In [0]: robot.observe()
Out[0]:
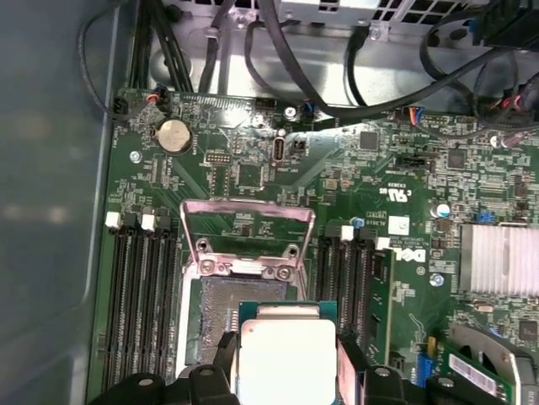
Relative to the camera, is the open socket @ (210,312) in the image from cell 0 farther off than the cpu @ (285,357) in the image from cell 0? yes
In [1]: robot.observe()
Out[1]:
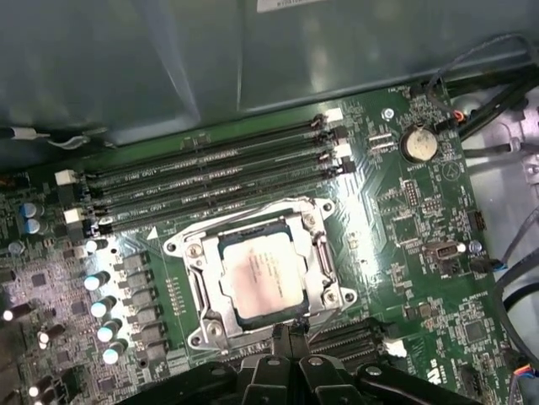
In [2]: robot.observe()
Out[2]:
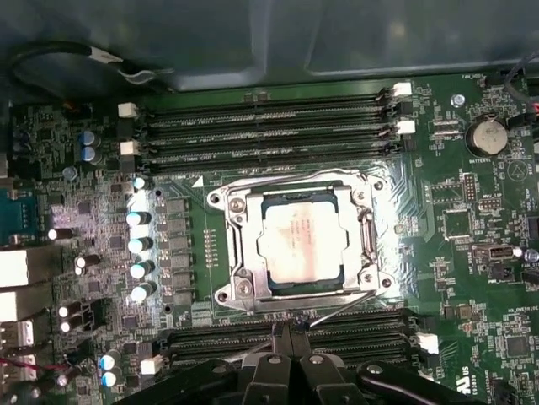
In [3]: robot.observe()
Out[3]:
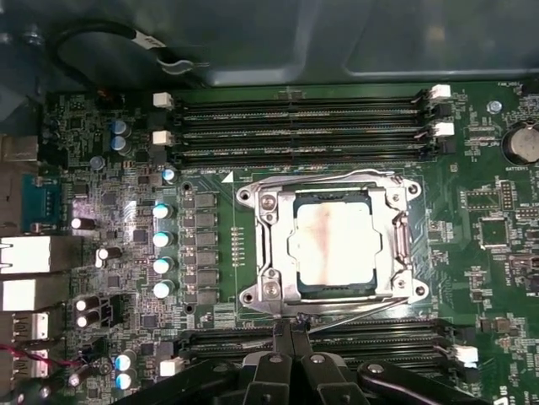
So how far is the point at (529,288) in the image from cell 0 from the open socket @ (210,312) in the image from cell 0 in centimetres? about 20.0 cm
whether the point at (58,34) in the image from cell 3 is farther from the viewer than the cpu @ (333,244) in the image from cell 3 no
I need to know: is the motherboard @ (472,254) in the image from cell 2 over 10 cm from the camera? yes
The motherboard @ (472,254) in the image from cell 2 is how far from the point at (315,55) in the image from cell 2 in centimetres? about 14.5 cm
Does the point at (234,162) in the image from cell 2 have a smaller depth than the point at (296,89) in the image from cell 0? yes
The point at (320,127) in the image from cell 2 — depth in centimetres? about 19.5 cm
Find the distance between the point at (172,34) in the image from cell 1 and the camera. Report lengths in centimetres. about 10.1 cm
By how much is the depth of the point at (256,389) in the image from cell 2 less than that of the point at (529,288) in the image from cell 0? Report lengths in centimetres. 12.0 cm
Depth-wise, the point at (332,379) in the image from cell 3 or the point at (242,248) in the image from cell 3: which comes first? the point at (332,379) in the image from cell 3
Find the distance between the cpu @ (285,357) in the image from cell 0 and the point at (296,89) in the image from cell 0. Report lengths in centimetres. about 16.8 cm
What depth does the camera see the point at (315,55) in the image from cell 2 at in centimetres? about 16.8 cm
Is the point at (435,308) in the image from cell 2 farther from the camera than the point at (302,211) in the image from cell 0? yes
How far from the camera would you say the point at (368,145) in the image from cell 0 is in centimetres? about 21.4 cm
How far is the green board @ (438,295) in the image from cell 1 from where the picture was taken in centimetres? about 21.0 cm
